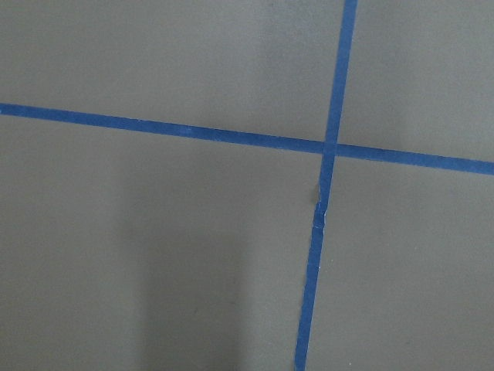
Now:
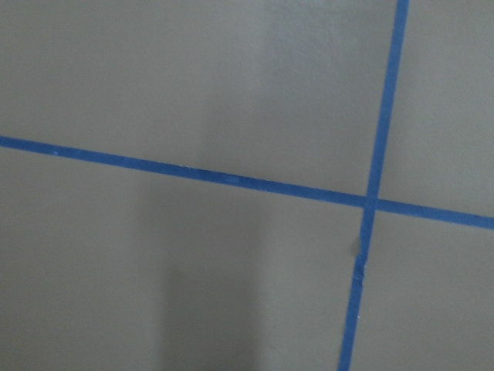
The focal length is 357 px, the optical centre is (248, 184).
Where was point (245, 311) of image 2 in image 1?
[204, 267]
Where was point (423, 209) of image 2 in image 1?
[384, 152]
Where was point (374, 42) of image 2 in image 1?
out of view
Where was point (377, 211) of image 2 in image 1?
[336, 156]
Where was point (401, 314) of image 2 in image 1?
[365, 262]
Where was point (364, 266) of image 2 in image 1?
[325, 214]
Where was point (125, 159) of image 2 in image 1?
[71, 114]
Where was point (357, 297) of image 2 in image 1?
[319, 247]
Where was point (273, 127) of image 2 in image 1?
[225, 73]
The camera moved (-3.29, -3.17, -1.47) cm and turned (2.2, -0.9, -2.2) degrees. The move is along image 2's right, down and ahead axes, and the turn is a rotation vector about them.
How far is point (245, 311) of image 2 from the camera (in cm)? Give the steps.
Match in image 1: (204, 267)
Lens distortion: small
With the camera's turn undone = (204, 267) rotated by (-2.2, 0.9, 2.2) degrees = (206, 280)
Parallax in x = 206 − 245 = -39 px
Pixels from centre = 206 − 248 = -42 px
Depth = (focal length × move right − pixels from centre × move ahead) ÷ parallax = (357 × (-3.29) − (-42) × (-1.47)) ÷ (-39) = (-1174.53 − 61.74) ÷ (-39) = -1236.27 ÷ (-39) = 31.7 cm
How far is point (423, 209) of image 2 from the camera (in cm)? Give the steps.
Match in image 1: (384, 152)
Lens distortion: small
With the camera's turn undone = (384, 152) rotated by (-2.2, 0.9, 2.2) degrees = (391, 171)
Parallax in y = 171 − 209 = -38 px
Pixels from centre = 171 − 184 = -13 px
Depth = (focal length × move down − pixels from centre × move ahead) ÷ parallax = (357 × (-3.17) − (-13) × (-1.47)) ÷ (-38) = (-1131.69 − 19.11) ÷ (-38) = -1150.8 ÷ (-38) = 30.3 cm
